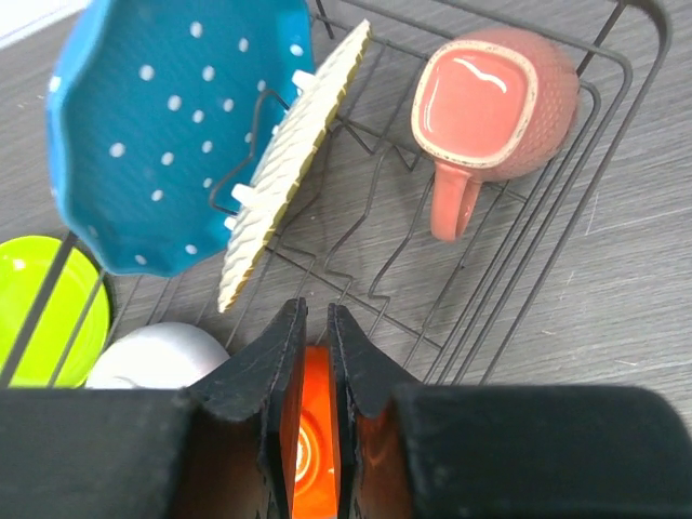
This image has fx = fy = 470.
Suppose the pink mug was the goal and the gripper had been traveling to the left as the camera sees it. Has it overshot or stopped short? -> overshot
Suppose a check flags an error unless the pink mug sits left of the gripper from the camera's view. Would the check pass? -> no
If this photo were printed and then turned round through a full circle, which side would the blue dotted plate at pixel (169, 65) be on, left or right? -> left
